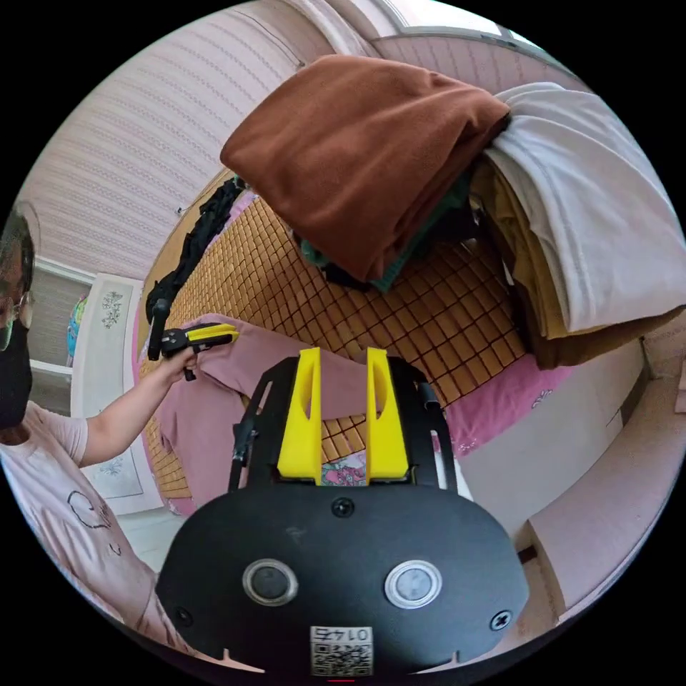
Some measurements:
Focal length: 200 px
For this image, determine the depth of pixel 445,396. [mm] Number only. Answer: 260
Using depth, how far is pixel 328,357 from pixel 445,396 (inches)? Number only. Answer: 7.7
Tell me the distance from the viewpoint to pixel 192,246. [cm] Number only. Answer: 64.8
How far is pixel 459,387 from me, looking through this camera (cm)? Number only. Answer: 25.4
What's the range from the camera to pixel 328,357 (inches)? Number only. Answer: 13.3
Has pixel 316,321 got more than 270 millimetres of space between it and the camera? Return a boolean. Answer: true
